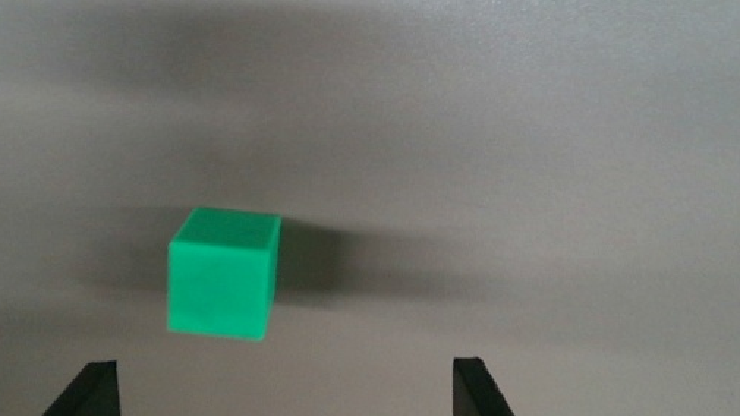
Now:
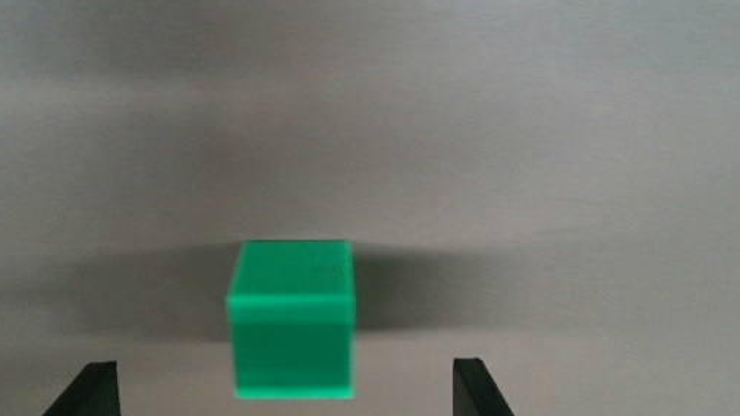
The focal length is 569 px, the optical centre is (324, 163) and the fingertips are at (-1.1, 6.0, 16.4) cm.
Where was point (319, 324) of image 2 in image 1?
[242, 272]
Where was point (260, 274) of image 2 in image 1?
[201, 229]
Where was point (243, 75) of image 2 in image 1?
[229, 87]
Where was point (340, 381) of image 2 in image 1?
[255, 322]
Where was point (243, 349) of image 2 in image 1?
[179, 286]
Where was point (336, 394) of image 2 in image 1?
[251, 334]
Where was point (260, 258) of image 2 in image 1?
[204, 219]
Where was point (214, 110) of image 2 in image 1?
[203, 115]
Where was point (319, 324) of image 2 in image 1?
[242, 272]
